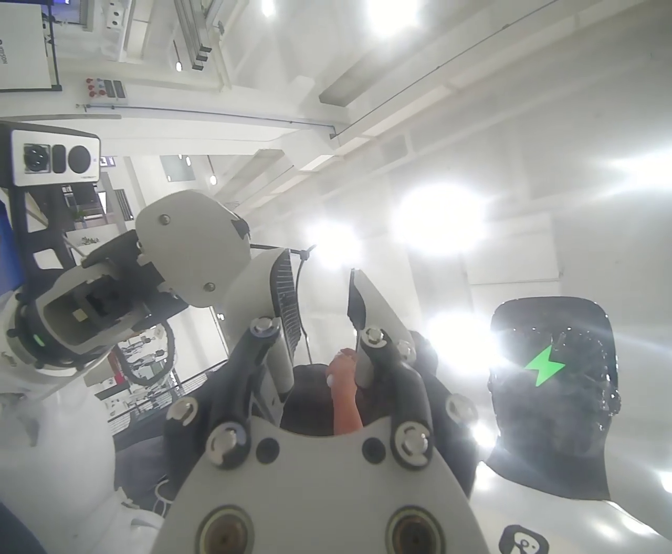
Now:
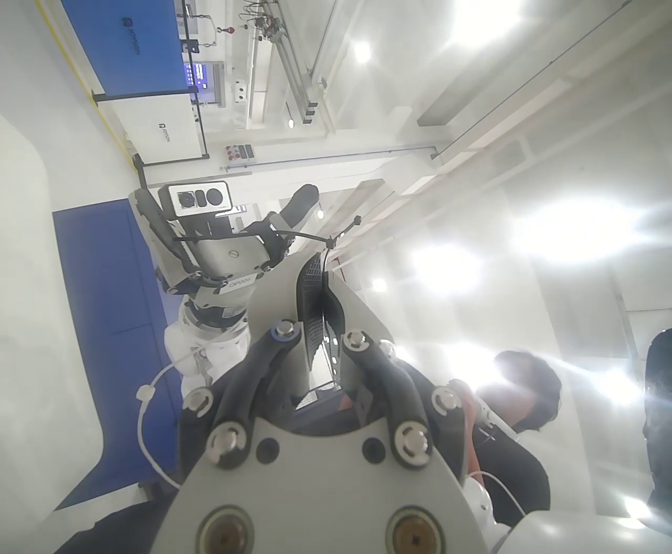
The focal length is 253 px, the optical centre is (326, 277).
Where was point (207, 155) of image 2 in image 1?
[58, 87]
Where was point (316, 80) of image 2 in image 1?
[211, 22]
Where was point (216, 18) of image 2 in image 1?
out of view
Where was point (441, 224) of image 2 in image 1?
[336, 204]
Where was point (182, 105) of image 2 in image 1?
[31, 20]
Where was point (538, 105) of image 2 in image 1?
[423, 105]
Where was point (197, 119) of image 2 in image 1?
[50, 41]
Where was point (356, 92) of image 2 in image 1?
[257, 48]
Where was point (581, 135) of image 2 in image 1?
[452, 139]
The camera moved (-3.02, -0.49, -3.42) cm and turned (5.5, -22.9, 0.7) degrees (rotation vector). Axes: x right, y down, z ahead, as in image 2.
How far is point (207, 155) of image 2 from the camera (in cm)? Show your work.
Same point in image 1: (58, 87)
Lens distortion: too large to triangulate
Estimated depth ≈ 427.8 cm
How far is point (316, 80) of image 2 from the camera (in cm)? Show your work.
Same point in image 1: (211, 22)
Lens distortion: too large to triangulate
Estimated depth ≈ 468.9 cm
